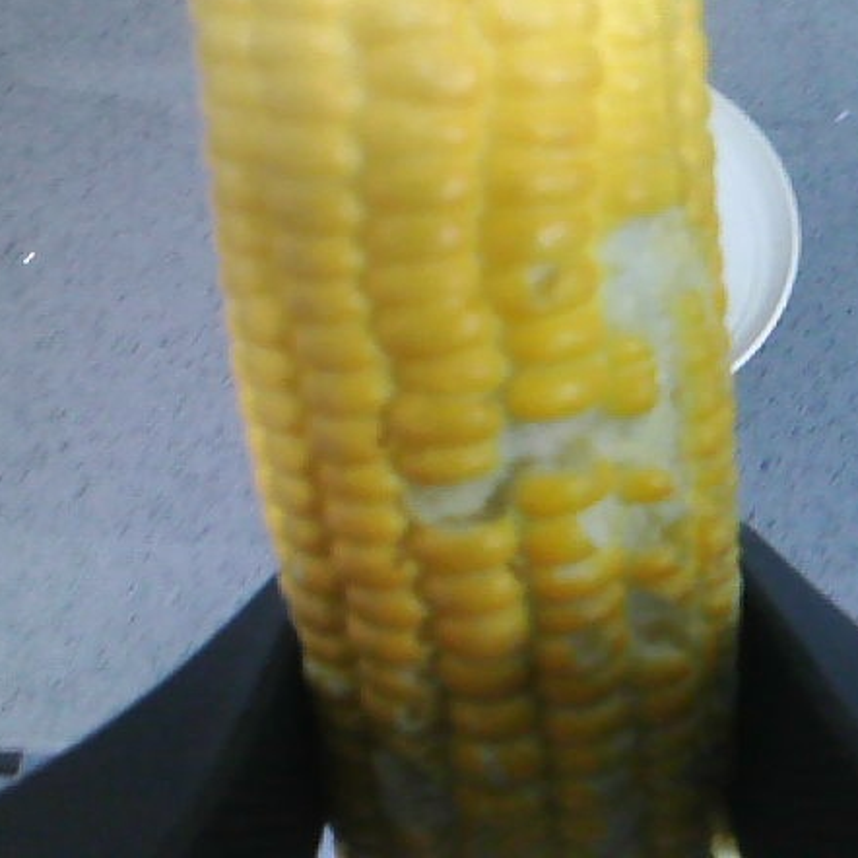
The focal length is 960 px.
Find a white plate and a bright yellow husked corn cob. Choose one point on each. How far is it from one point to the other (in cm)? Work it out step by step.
White plate: pixel (759, 212), depth: about 46.0 cm
Bright yellow husked corn cob: pixel (461, 154), depth: about 7.2 cm
Gap across the image: about 13.1 cm
Depth gap = 46.0 - 7.2 = 38.8 cm
Straight-line distance = sqrt(gap across the image^2 + depth gap^2) = sqrt(13.1^2 + 38.8^2) = 41.0 cm
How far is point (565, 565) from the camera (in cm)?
8.2
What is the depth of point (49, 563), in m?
0.408
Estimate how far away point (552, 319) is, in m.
0.077
